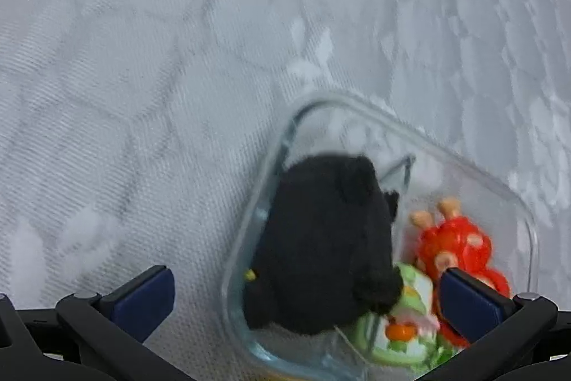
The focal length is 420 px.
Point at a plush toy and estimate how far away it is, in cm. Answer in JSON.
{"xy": [321, 265], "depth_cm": 17.4}
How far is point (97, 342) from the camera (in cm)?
7.3
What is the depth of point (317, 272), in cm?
17.4
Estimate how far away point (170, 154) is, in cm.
21.9
